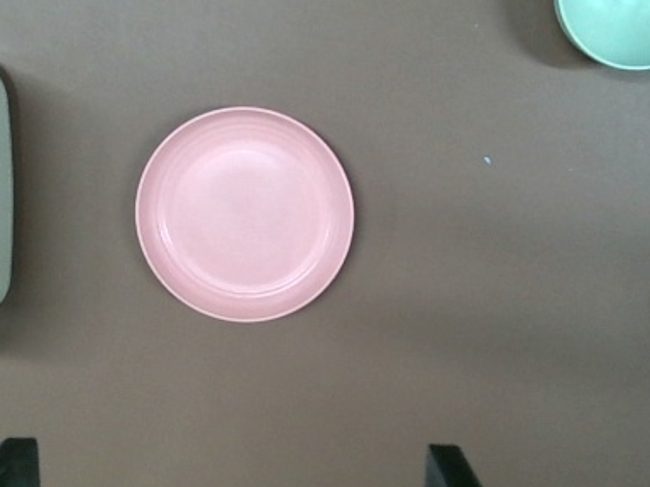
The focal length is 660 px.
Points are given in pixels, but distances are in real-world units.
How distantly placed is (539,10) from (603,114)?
0.356ft

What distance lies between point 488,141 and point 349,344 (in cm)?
23.0

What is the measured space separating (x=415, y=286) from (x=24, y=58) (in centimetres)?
42.0

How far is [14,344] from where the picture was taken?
25.01 inches

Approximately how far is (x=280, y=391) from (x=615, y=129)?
396 mm

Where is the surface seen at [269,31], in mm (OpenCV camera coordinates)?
(-50, -189, 577)

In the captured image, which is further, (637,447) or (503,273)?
(637,447)

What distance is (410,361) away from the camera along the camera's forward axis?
0.647m

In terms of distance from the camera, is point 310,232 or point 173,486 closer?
point 310,232

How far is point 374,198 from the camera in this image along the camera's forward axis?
613 millimetres

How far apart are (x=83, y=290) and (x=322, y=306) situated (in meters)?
0.233

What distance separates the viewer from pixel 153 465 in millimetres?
667

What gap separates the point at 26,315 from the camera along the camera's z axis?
62.9cm

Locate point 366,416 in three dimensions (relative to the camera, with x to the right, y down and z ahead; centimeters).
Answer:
(4.0, 17.2, 65.9)

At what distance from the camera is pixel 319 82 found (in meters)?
0.588

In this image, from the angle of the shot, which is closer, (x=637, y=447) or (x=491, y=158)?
(x=491, y=158)

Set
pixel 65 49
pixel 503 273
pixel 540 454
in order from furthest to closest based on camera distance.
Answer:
pixel 540 454 → pixel 503 273 → pixel 65 49

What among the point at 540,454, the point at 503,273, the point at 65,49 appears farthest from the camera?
the point at 540,454

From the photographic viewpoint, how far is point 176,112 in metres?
0.591

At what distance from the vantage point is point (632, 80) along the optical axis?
595 millimetres

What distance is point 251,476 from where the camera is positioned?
0.671 m

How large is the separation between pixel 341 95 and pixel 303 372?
10.59 inches

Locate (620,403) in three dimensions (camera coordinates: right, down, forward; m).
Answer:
(0.285, 0.155, 0.661)
